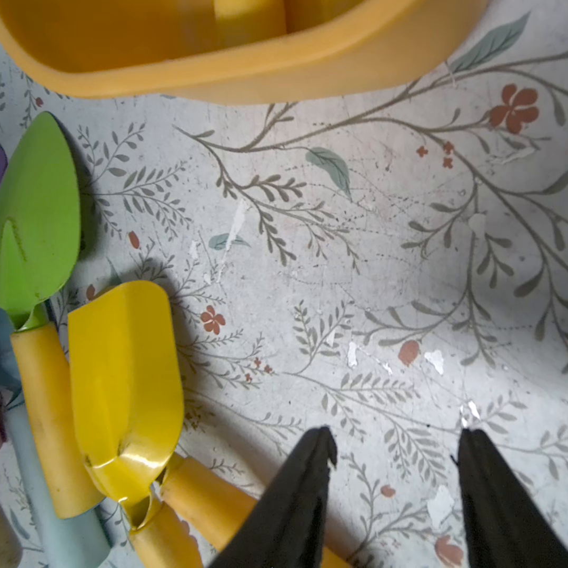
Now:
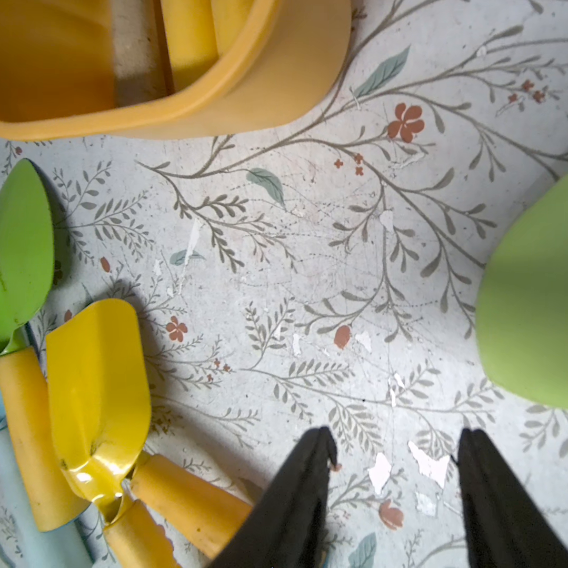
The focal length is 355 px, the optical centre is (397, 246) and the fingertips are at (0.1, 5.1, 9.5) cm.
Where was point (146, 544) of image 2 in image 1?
[174, 552]
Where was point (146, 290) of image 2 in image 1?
[180, 274]
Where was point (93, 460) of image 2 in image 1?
[120, 458]
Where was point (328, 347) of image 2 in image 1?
[390, 362]
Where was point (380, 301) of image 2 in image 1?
[459, 318]
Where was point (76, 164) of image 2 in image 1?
[104, 123]
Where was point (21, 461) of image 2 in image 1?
[40, 444]
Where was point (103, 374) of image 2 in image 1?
[133, 366]
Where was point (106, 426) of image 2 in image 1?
[135, 424]
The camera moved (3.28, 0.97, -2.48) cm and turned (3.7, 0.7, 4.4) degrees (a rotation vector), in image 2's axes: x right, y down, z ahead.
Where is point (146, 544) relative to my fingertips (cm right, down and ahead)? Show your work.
Match in image 1: (174, 552)
Lens distortion: small
Without the rotation = (174, 552) rotated by (-3.7, -0.7, -4.4) degrees = (180, 615)
Shift in y = 615 − 544 = 71 px
Pixels from centre = 615 − 246 = 369 px
Depth = (focal length × move down − pixels from centre × move ahead) / shift = (355 × 0.97 − 369 × (-2.48)) / 71 = (344.35 − (-915.12)) / 71 = 1259.47 / 71 = 17.7 cm
Right of the camera ≈ -12.5 cm
Down from the camera ≈ 13.9 cm
From the fingertips = (right, down, depth) − fingertips = (-12.5, 13.9, 17.7) − (0.1, 5.1, 9.5) = (-12.6, 8.8, 8.2) cm
Is that point where the fingertips would close? no
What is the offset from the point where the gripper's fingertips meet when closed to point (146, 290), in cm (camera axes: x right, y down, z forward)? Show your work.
Match in image 1: (180, 274)
Lens distortion: small
Without the rotation = (180, 274) rotated by (-3.7, -0.7, -4.4) degrees = (176, 315)
Shift in x = 176 − 146 = 30 px
Pixels from centre = 176 − 397 = -221 px
Depth = (focal length × move right − pixels from centre × move ahead) / shift = (355 × 3.28 − (-221) × (-2.48)) / 30 = (1164.4 − 548.08) / 30 = 616.32 / 30 = 20.5 cm
Right of the camera = (x − centre x) × depth / focal length = (146 − 397) × 20.5 / 355 = -14.5 cm
Down from the camera = (y − centre y) × depth / focal length = (290 − 246) × 20.5 / 355 = 2.5 cm
From the fingertips = (right, down, depth) − fingertips = (-14.5, 2.5, 20.5) − (0.1, 5.1, 9.5) = (-14.6, -2.6, 11.0) cm
Is that point where the fingertips would close? no
